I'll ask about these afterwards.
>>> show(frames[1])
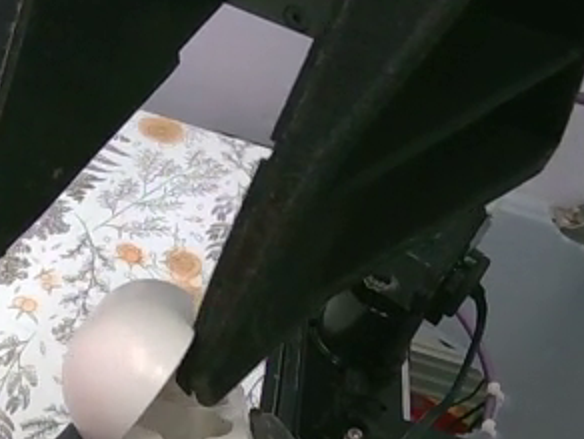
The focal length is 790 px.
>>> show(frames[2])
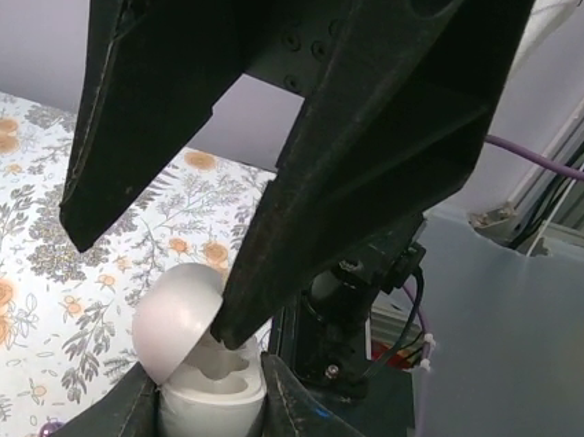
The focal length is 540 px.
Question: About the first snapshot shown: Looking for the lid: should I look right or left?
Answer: left

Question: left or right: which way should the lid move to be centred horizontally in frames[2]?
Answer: right

